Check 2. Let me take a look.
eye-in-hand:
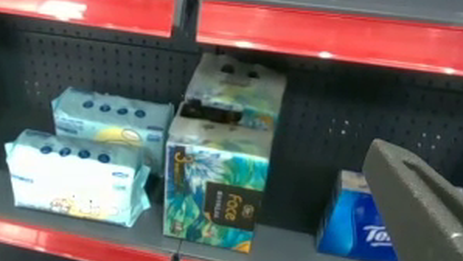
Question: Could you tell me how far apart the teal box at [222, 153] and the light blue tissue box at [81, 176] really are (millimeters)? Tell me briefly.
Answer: About 213 mm, straight-line.

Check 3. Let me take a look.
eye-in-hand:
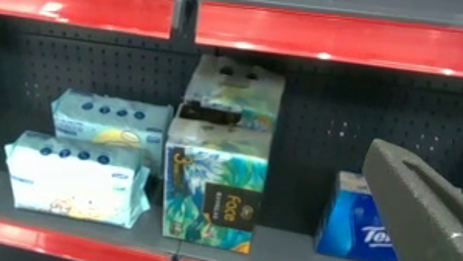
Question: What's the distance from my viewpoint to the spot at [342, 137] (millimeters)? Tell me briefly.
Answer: 901 mm, roughly.

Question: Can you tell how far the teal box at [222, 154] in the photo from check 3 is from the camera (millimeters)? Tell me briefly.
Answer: 635 mm from the camera.

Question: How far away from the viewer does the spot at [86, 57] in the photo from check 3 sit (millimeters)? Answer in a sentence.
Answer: I'd say 875 mm.

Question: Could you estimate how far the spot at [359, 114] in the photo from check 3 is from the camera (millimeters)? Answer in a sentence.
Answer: It's 871 mm away.

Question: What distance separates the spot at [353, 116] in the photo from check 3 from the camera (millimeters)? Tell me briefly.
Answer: Somewhere near 874 mm.

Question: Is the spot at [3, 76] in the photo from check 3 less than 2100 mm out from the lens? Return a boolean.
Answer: true

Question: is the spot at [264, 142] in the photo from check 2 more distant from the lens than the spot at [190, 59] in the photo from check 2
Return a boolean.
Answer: false

